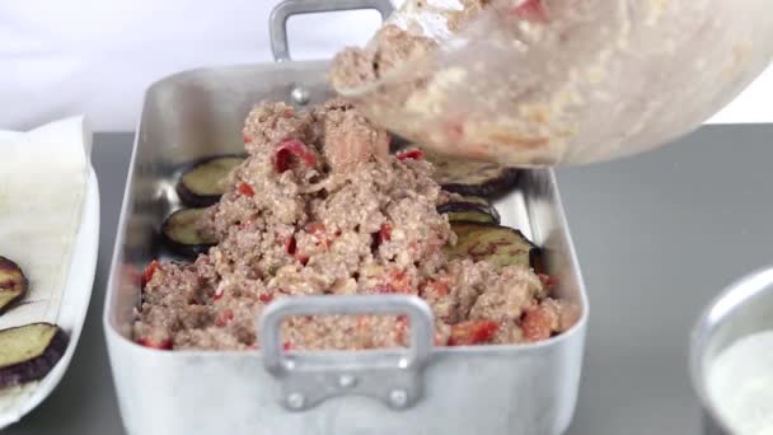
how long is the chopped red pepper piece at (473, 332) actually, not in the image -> 2.6cm.
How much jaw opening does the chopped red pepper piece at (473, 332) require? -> 1.2cm.
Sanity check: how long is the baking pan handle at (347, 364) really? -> 7.8cm.
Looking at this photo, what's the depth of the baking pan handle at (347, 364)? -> 78.0cm.
